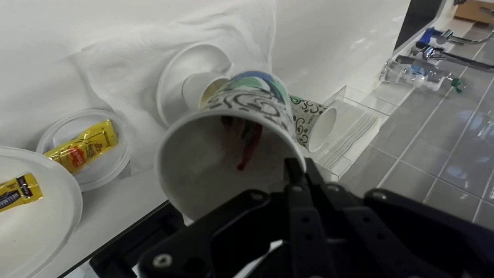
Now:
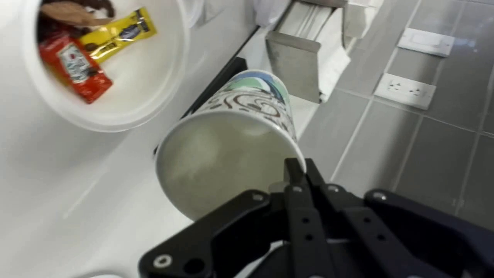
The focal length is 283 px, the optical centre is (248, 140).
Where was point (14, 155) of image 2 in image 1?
out of view
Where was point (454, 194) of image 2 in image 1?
out of view
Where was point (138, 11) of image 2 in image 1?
[23, 178]
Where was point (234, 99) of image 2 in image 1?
moved
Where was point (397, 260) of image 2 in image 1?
on the gripper
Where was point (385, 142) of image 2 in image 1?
out of view
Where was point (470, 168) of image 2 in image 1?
out of view
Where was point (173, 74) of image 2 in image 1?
[46, 246]
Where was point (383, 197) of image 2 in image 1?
on the gripper
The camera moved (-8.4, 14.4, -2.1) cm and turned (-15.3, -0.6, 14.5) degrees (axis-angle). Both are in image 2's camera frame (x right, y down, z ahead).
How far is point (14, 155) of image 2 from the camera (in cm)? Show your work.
In image 1: out of view, so can't triangulate
Depth by eye: about 25.1 cm
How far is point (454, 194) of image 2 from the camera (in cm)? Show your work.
In image 1: out of view, so can't triangulate
Depth by eye: about 50.8 cm
